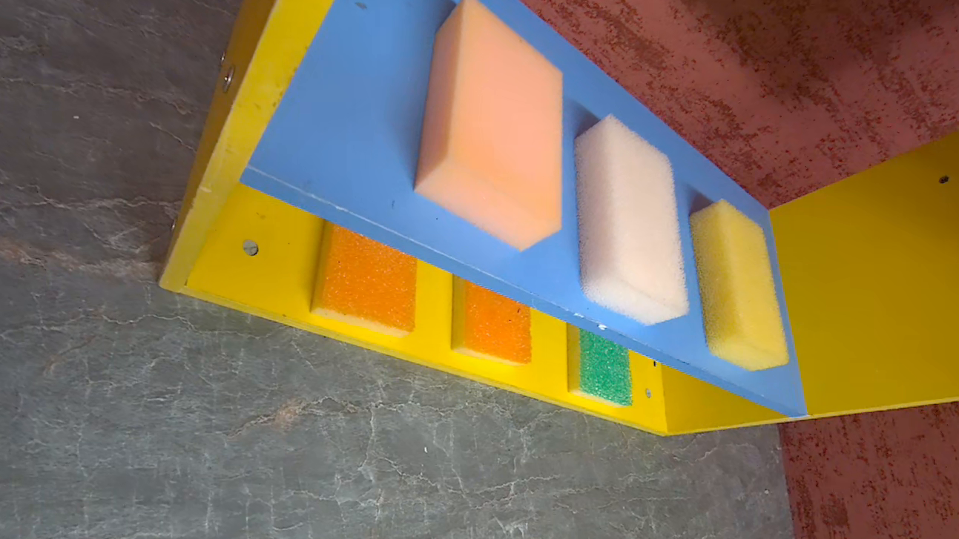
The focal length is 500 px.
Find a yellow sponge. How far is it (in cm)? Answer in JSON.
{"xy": [730, 244], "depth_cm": 37.5}
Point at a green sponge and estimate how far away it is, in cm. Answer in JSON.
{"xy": [597, 361], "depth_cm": 47.2}
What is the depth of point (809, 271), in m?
0.47
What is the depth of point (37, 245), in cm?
26.7
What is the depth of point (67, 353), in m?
0.26
